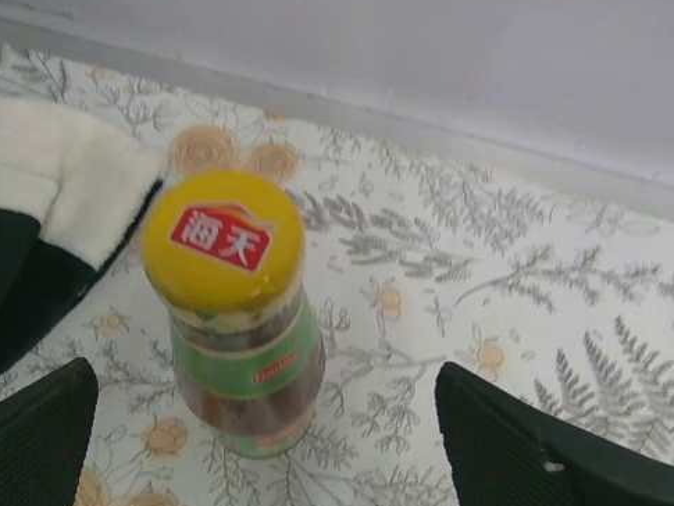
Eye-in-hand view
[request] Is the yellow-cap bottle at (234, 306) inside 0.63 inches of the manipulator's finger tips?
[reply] Nope
